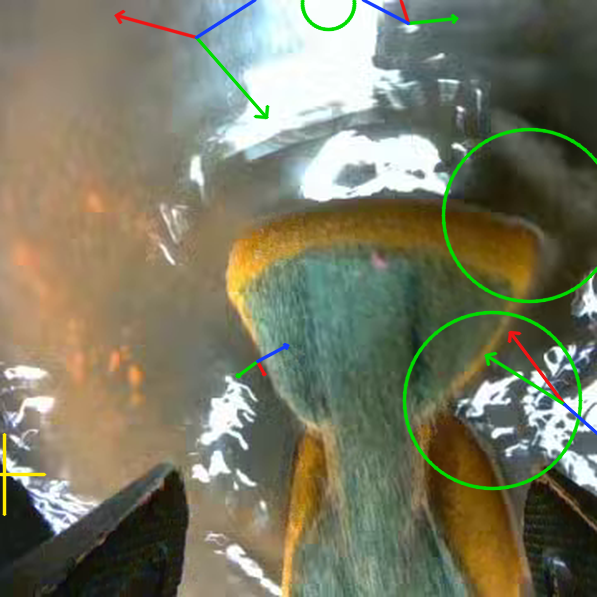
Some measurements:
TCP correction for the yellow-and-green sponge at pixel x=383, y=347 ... 5 millimeters right, then 30 millimeters up.
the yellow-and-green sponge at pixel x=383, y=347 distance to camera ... 83 millimeters.
